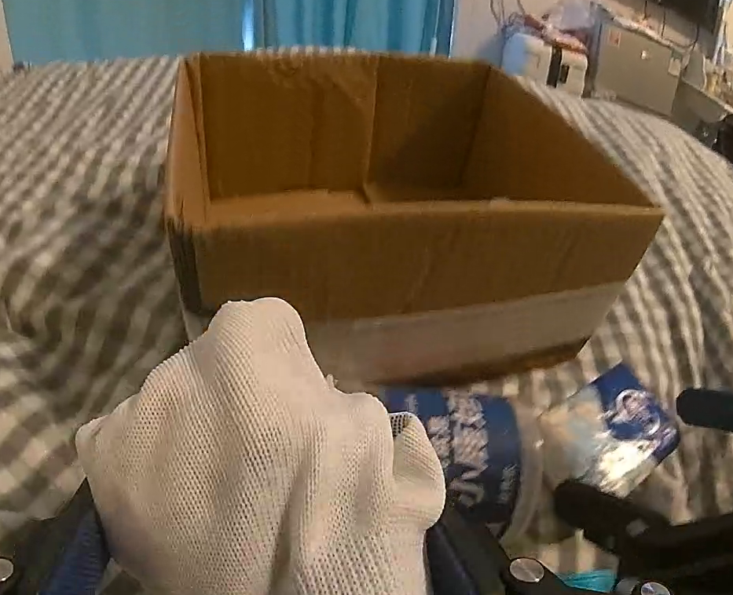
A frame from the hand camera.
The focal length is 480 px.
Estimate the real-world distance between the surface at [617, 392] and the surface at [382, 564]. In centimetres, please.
I get 17.5 centimetres.
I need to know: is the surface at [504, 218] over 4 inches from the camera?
Yes.
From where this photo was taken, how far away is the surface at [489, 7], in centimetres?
It's about 186.5 centimetres away.
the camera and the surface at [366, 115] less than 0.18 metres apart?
No.
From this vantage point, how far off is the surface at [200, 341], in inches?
The depth is 3.6 inches.
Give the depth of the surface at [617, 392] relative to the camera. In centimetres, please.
It's about 20.6 centimetres away.
